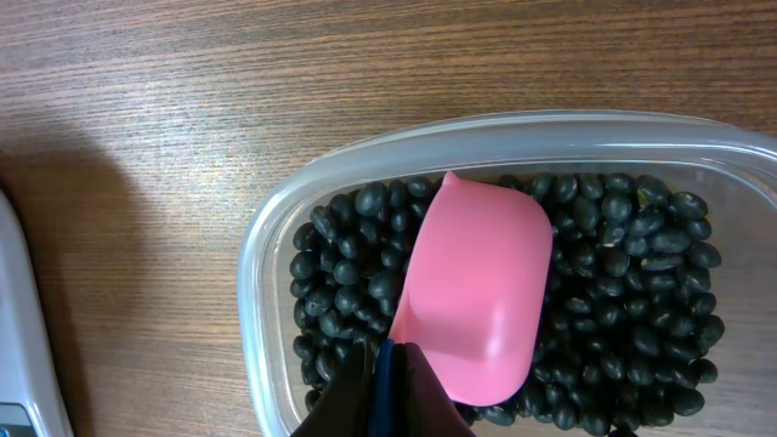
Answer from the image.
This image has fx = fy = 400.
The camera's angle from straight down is 14°.
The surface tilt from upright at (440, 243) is 61°.
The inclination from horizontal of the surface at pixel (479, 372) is 17°.
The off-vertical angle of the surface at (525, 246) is 51°.
